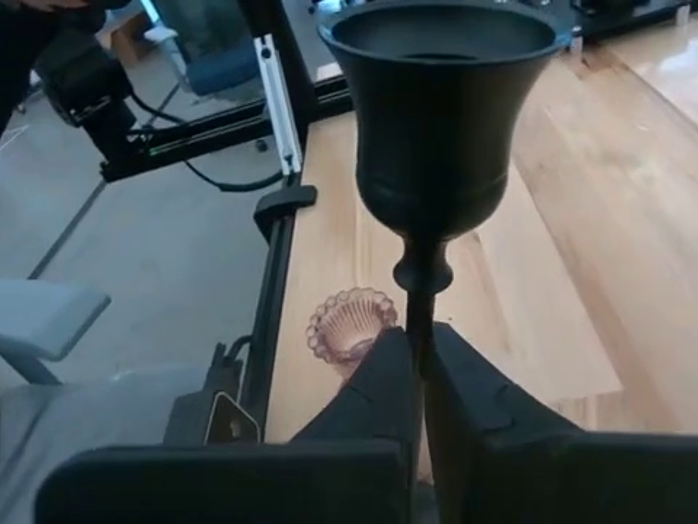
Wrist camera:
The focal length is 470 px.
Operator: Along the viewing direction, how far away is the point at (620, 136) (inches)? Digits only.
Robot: 14.5
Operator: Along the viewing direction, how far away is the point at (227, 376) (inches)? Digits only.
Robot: 10.6
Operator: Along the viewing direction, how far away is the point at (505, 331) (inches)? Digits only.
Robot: 10.7
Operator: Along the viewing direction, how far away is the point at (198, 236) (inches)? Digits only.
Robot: 80.1
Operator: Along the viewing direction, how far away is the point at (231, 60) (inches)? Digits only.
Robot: 94.4
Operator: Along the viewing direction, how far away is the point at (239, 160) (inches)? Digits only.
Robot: 98.7
